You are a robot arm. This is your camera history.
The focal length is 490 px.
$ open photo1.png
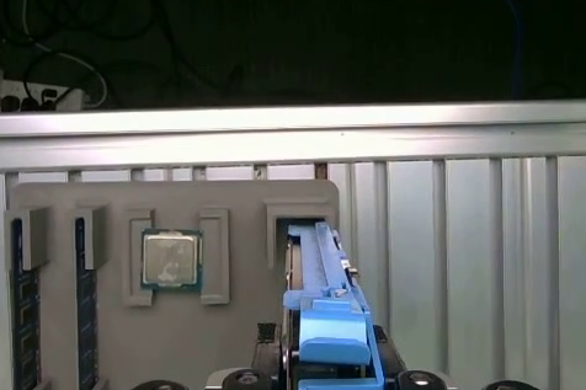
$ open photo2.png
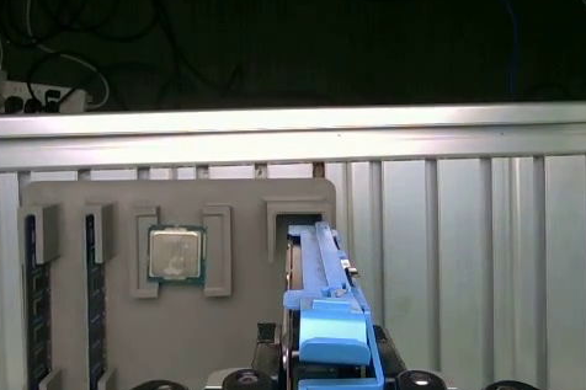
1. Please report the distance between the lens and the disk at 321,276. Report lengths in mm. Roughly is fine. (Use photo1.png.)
175
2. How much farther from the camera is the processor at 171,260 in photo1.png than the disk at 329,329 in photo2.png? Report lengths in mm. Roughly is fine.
175
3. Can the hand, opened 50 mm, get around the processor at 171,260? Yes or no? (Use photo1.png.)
Yes.
